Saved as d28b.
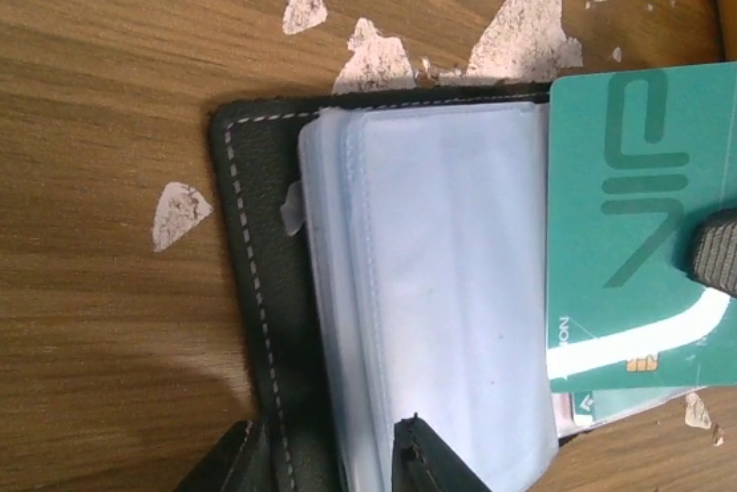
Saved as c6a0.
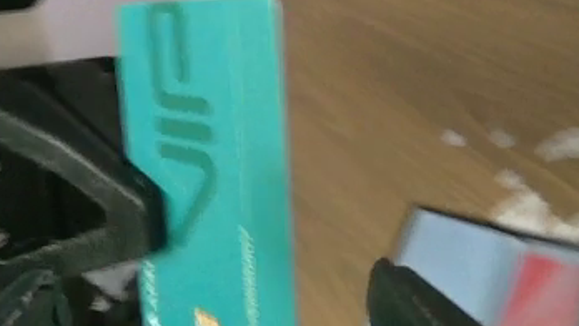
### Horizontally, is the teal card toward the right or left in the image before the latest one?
Right.

